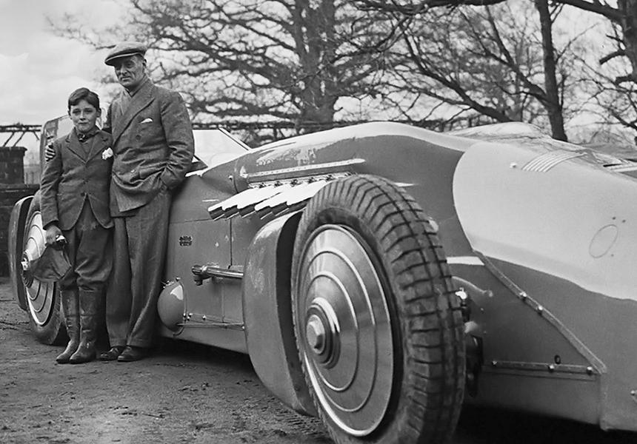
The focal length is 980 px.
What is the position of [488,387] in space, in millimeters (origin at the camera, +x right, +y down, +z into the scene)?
(540, 526, 3115)

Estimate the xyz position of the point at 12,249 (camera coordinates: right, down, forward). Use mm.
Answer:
(-2146, 190, 6887)

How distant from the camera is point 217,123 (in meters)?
19.9

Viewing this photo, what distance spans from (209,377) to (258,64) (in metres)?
17.0

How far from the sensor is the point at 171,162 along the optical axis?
17.9ft

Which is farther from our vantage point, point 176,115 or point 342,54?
point 342,54

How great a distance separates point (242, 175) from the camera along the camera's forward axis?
15.1ft

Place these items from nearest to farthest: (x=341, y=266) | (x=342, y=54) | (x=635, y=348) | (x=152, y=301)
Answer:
1. (x=635, y=348)
2. (x=341, y=266)
3. (x=152, y=301)
4. (x=342, y=54)

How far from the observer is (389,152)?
138 inches

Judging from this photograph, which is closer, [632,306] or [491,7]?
[632,306]

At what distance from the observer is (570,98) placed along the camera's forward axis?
13.8 metres

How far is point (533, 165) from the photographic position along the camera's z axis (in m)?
3.22

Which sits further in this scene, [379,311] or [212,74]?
[212,74]

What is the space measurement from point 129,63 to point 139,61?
67 mm

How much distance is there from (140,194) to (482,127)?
2.27 meters

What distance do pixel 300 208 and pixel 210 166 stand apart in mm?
1494

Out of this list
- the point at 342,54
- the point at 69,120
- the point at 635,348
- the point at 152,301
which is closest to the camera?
the point at 635,348

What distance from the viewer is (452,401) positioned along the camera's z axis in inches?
109

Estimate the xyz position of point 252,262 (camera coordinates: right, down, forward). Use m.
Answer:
(-0.24, 0.15, 3.63)

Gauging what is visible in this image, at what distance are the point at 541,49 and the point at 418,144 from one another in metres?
11.5

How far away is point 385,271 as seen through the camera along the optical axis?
9.53ft

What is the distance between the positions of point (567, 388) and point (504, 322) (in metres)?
0.29

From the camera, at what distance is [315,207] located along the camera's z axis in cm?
325
